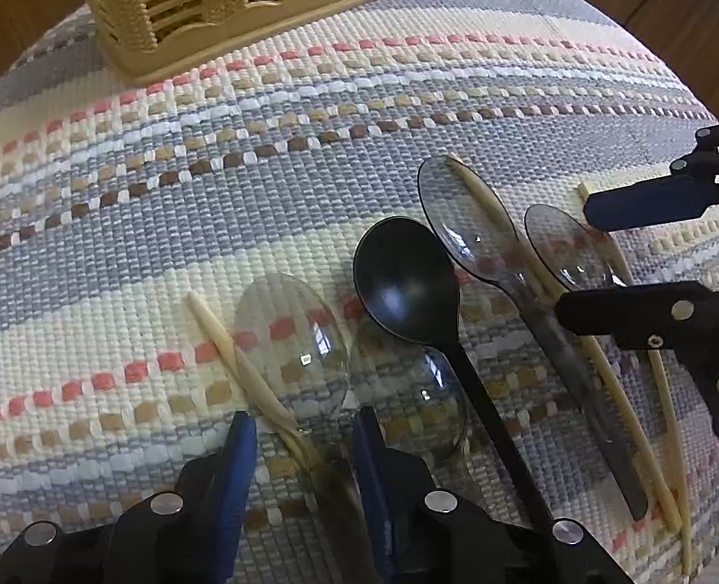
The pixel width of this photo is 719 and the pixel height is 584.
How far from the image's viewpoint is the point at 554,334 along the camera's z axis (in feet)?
0.495

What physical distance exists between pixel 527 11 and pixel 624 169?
131mm

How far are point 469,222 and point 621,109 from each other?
6.17 inches

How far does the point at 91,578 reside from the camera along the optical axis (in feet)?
0.180

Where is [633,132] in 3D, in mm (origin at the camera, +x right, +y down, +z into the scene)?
(167, -97, 204)

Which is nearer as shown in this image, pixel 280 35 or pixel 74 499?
pixel 74 499

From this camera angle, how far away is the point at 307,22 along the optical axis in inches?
7.33

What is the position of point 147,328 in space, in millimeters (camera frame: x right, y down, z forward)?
(-71, 12, 130)

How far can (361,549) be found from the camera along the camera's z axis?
11.8cm

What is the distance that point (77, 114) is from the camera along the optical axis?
153 mm

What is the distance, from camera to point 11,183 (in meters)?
0.138

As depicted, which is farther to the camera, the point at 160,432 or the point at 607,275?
the point at 607,275

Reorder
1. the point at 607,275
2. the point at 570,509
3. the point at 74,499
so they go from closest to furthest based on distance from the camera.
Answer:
the point at 74,499
the point at 570,509
the point at 607,275

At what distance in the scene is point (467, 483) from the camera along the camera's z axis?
130mm

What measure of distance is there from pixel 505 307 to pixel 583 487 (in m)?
0.078

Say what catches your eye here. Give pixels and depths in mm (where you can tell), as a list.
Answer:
- striped woven mat (169, 194): 146 mm
- clear spoon (297, 339)
- chopstick (238, 359): 129 mm

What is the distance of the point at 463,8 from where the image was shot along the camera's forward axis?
0.698ft

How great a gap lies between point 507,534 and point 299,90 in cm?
17.7
